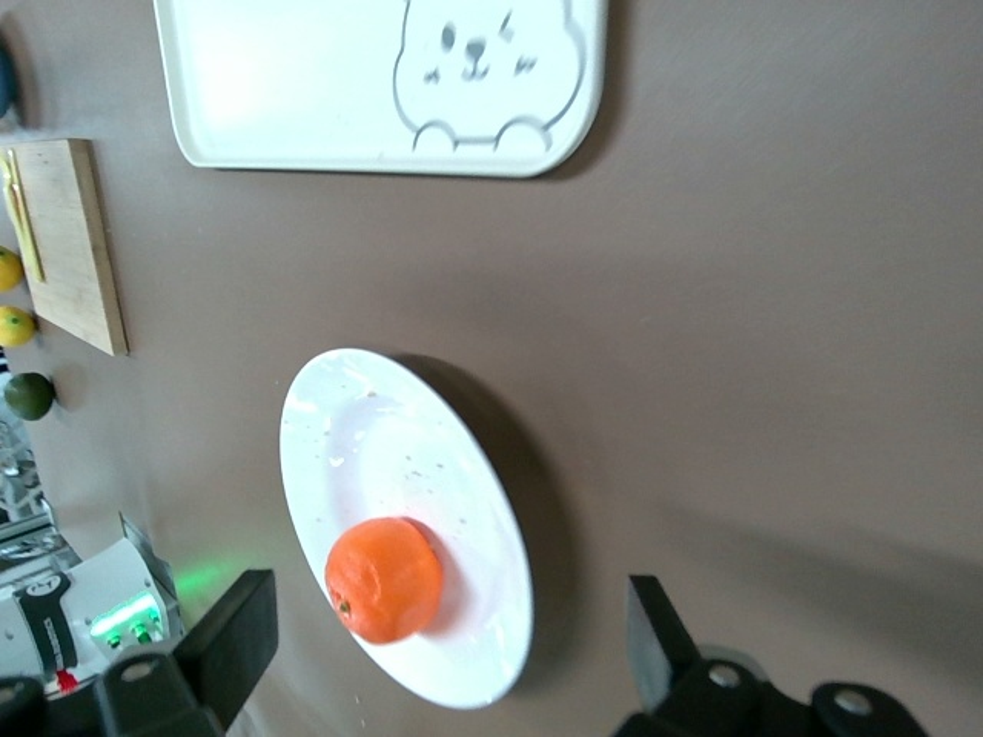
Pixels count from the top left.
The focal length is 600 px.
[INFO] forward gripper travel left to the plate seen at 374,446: 9 inches
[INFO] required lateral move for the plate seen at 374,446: Left
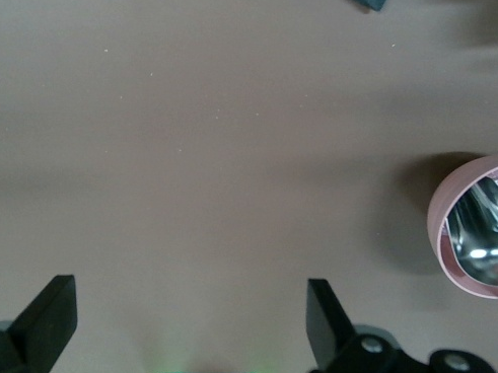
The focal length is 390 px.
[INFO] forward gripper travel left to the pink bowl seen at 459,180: 13 inches
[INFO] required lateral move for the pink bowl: Right
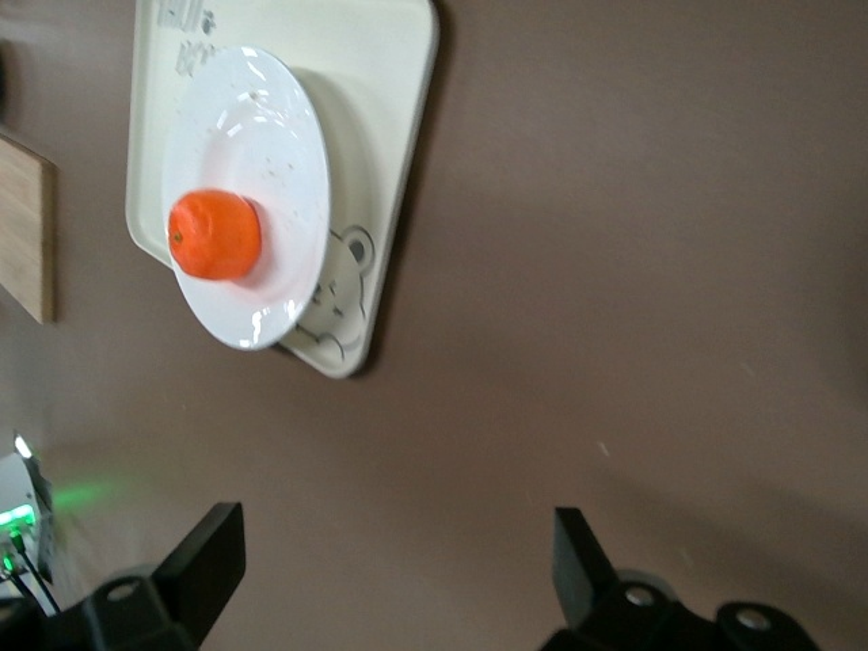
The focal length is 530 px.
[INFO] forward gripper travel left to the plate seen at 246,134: 11 inches
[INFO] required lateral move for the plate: Left
